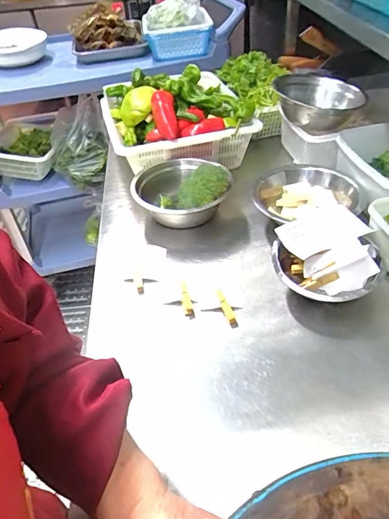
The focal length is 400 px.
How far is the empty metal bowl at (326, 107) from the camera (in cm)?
77.6
